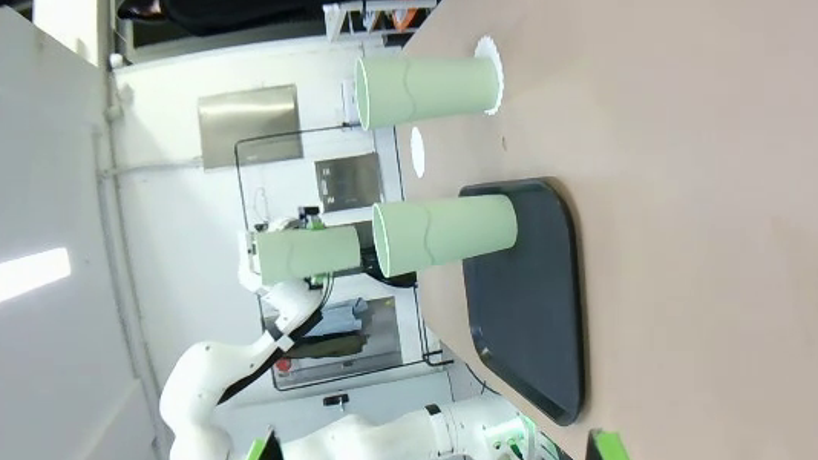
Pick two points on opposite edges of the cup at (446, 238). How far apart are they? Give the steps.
Physical size ≈ 7.1 cm
Endpoints: (439, 199), (451, 261)
Apparent size = √((451 − 439)² + (261 − 199)²) = 63 px
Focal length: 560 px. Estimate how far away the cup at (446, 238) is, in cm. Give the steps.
Depth = focal length × physical size / apparent size = 560 × 7.1 / 63 = 63.1 cm
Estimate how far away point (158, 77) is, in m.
3.810
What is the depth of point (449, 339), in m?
1.065
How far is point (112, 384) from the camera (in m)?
3.378
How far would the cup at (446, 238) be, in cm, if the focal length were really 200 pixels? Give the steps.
Depth = focal length × physical size / apparent size = 200 × 7.1 / 63 = 22.5 cm
